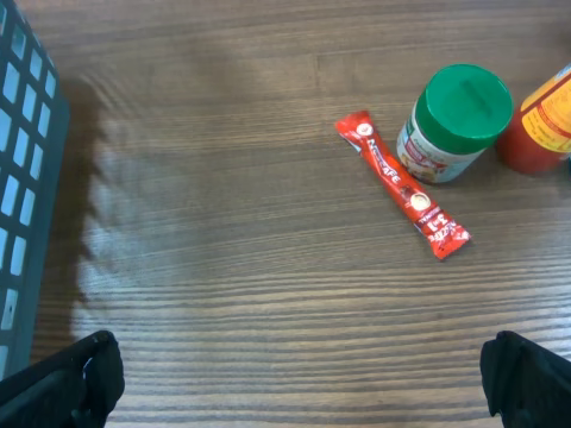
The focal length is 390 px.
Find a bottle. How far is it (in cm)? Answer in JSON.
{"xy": [562, 117], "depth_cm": 28.5}
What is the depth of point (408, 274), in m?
0.325
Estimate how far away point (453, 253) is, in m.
0.332
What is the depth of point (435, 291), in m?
0.321
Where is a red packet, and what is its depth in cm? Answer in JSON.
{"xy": [445, 233], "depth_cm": 32.4}
